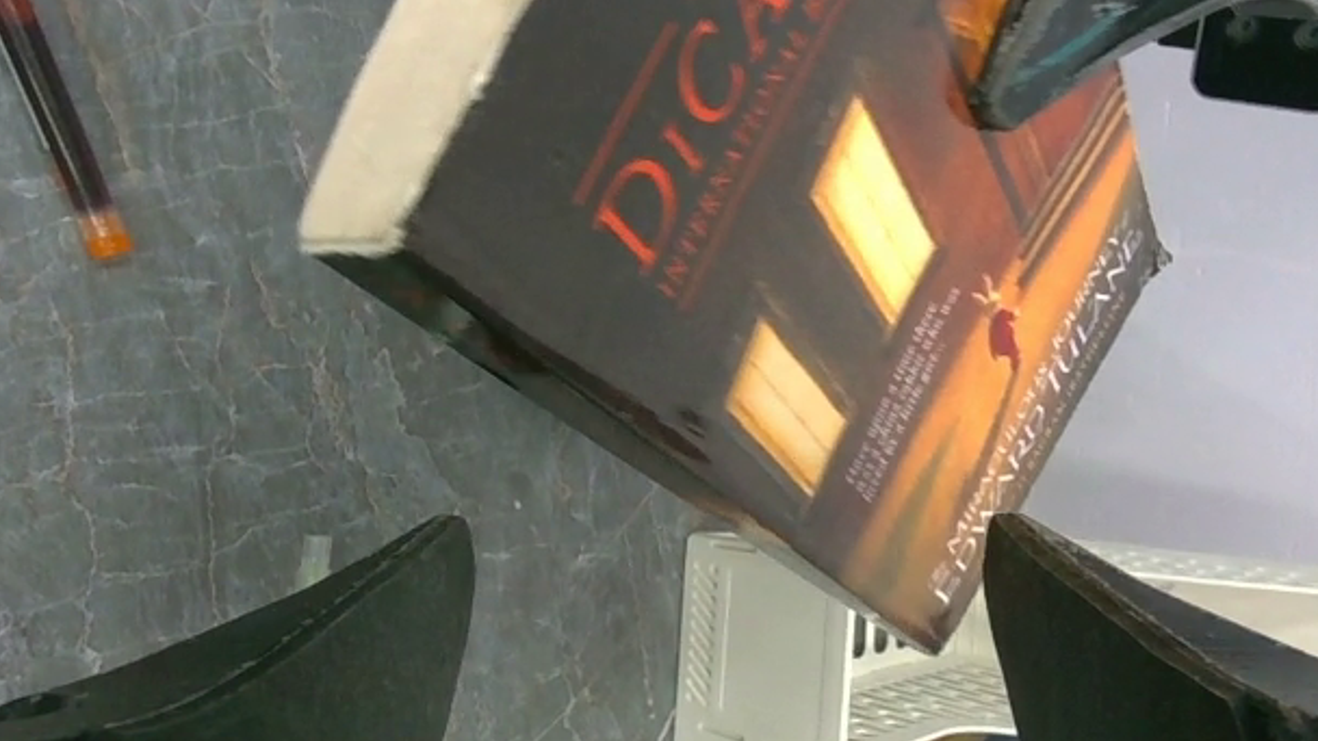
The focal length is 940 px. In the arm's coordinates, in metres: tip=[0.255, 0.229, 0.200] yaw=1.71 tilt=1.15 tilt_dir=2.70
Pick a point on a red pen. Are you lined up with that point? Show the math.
Red pen: pixel (35, 46)
Where the gripper would land if lowered straight down: (727, 532)
Offset right in the image ~ -0.046 m
Offset up in the image ~ 0.109 m
Image right, in the arm's axes = (cos(yaw), sin(yaw)) = (cos(1.71), sin(1.71)) = (-0.139, 0.990)
Image up, in the arm's axes = (-sin(yaw), cos(yaw)) = (-0.990, -0.139)
Move = offset right * image right + offset up * image up = -0.046 * (-0.139, 0.990) + 0.109 * (-0.990, -0.139) = (-0.102, -0.061) m
Goal = tip + move = (0.255, 0.229) + (-0.102, -0.061) = (0.153, 0.168) m
Length of the move = sqrt((-0.102)**2 + (-0.061)**2) = 0.119 m
Lined up (within 0.02 m)? 0.119 >= 0.02, so no
